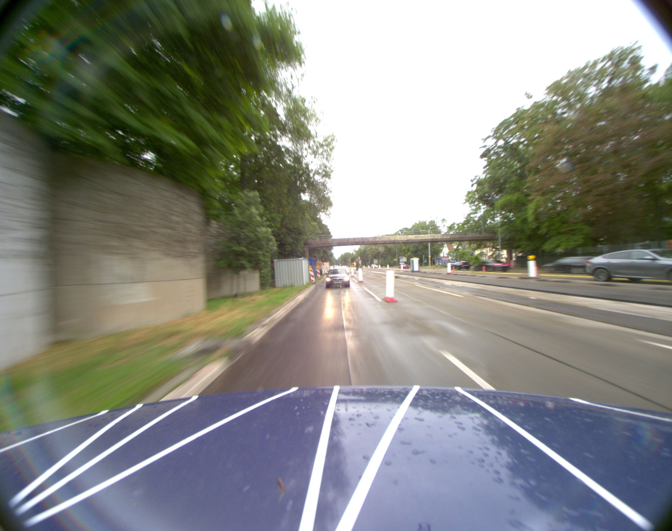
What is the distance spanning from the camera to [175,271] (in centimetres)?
712

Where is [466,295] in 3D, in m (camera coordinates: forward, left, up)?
(12.47, -6.80, -1.44)

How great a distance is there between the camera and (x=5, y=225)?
12.9 ft

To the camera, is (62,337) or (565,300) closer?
(62,337)

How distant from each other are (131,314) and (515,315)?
11.1 meters

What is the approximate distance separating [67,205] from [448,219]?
75.3 m

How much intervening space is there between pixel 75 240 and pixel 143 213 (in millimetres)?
1479

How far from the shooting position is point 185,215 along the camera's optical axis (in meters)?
7.53

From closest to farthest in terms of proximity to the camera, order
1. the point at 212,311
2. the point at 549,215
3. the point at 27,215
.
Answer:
the point at 27,215
the point at 212,311
the point at 549,215

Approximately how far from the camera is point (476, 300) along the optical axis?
425 inches

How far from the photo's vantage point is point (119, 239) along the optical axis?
594cm

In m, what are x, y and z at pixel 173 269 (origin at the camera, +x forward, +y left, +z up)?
(7.04, 4.90, -0.03)

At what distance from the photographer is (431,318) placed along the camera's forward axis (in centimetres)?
755

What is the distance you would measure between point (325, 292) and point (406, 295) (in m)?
4.93

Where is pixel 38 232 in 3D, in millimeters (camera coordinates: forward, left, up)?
(4933, 6249, 741)

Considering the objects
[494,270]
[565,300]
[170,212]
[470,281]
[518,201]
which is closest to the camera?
[170,212]

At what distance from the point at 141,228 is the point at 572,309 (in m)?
13.6

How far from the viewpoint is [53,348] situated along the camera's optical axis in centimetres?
525

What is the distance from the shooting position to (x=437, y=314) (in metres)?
8.09

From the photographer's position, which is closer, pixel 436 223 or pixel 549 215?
pixel 549 215

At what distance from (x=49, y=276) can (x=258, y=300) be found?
739 cm

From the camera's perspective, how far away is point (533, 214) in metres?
26.4

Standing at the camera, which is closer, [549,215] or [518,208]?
[549,215]
